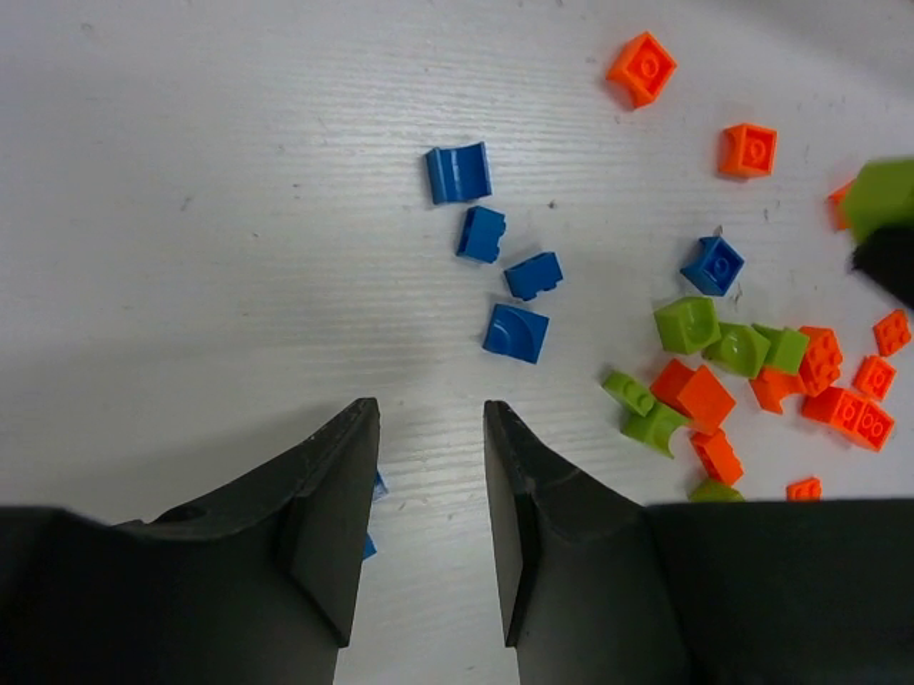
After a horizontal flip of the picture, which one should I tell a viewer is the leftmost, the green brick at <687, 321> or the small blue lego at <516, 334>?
the green brick
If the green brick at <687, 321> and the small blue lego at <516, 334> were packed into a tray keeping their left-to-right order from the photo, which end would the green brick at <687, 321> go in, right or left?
right
